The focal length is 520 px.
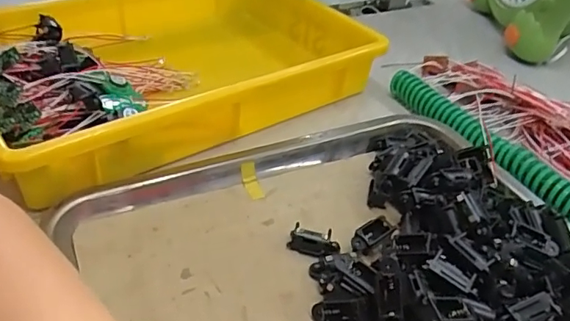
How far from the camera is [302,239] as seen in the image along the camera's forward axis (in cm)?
36.6

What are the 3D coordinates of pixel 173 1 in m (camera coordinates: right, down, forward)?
(-0.127, -0.181, 0.593)

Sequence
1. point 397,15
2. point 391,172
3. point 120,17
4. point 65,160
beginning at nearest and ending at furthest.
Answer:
point 65,160, point 391,172, point 120,17, point 397,15

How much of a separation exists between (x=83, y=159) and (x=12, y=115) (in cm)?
9.2

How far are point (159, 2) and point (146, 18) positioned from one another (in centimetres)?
3.8

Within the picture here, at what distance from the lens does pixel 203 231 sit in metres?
0.375

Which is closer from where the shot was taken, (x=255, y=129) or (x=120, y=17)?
(x=255, y=129)

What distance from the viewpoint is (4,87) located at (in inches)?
16.38

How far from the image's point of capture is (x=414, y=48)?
27.90 inches

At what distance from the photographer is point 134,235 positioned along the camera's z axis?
14.40 inches

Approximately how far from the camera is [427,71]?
57.4cm

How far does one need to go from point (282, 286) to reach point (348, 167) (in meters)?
0.137

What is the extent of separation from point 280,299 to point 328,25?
345 millimetres

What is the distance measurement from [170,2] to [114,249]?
0.332 m

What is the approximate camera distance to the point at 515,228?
1.199 ft

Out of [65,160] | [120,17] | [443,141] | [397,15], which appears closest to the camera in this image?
[65,160]

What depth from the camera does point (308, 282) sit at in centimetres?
34.8

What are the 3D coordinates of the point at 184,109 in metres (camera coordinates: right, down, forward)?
(-0.077, -0.039, 0.399)

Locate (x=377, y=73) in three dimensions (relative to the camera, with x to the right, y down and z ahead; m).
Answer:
(0.108, -0.101, 0.606)

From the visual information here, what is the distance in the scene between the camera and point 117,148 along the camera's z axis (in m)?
0.379

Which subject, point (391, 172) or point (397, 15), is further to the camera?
point (397, 15)

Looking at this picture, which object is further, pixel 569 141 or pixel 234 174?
pixel 569 141

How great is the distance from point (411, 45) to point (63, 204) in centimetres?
51.5
